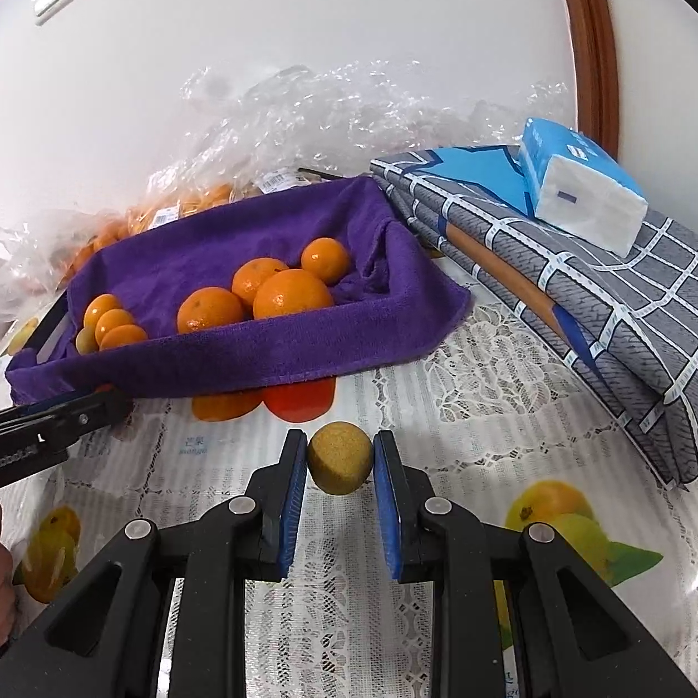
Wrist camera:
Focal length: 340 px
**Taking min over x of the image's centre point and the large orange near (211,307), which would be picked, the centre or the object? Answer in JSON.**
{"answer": "the object"}

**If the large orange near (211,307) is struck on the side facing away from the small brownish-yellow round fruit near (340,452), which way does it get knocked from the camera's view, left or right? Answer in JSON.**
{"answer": "right"}

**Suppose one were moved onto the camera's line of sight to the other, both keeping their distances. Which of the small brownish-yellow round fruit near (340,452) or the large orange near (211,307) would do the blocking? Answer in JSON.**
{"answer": "the small brownish-yellow round fruit"}

